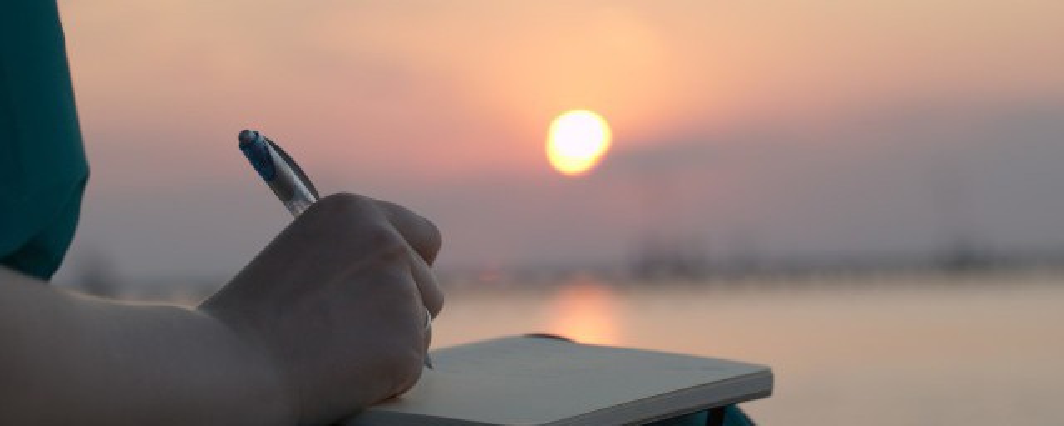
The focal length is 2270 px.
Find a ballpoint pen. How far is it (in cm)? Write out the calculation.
Position in the image: (288, 182)
Edge pixels: (241, 132), (431, 368)
Size in pixels = √((431 - 241)² + (368 - 132)²) = 303 px
Actual size ≈ 13.3 cm
Depth = focal length × actual size / size in pixels = 2270 × 13.3 / 303 = 99.6 cm
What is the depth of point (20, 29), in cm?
81.3
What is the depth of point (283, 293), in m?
0.875
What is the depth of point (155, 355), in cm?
79.8
